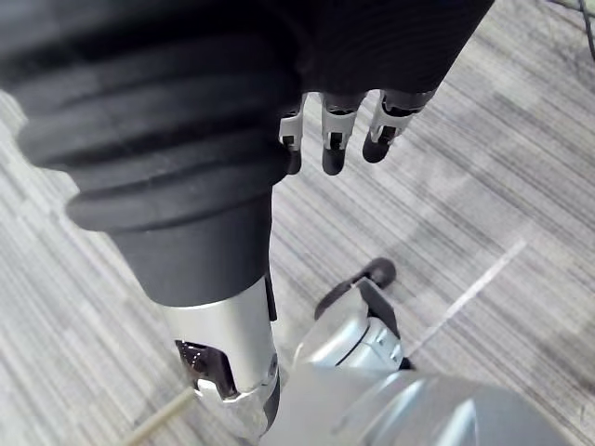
### Pick the farther one: the surface at x=520, y=136 or the surface at x=337, y=318.
surface at x=520, y=136

### Pick the farther one: the surface at x=473, y=417 or the surface at x=464, y=104.
surface at x=464, y=104

### Pick the farther one: the surface at x=474, y=283 or the surface at x=346, y=72.
surface at x=474, y=283

